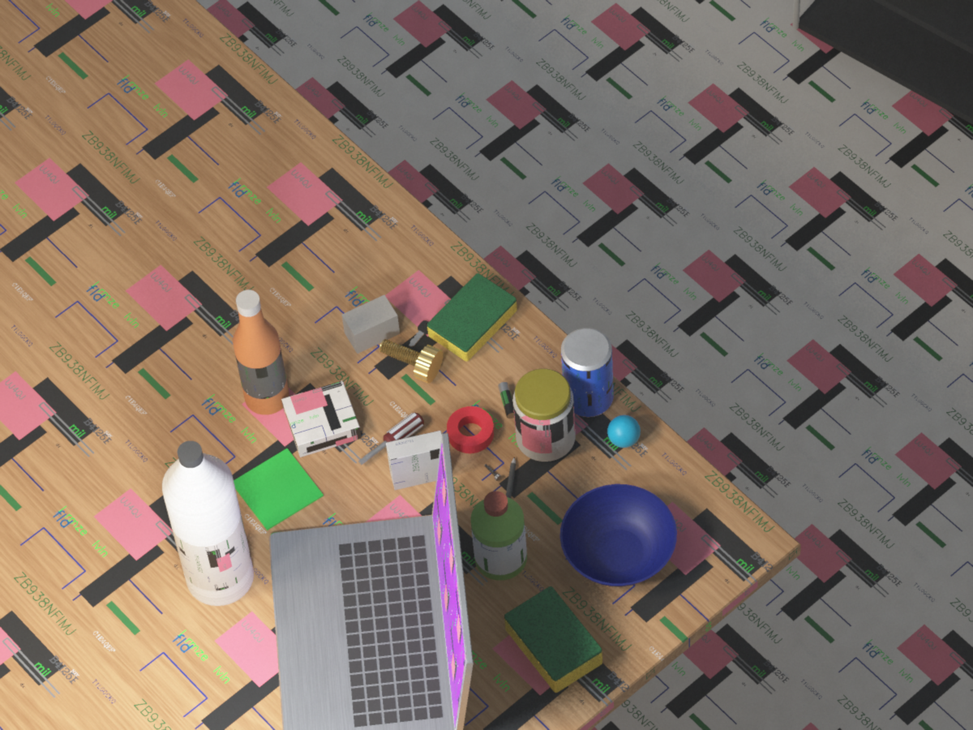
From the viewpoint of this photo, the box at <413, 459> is 4.26 m away.
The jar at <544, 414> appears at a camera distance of 4.23 m.
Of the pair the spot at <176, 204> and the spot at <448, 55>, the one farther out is the spot at <448, 55>.
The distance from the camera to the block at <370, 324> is 4.40 m.
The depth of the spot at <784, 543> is 4.24 m.
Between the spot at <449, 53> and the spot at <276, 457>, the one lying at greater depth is the spot at <449, 53>.
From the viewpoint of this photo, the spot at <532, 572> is 4.24 m away.
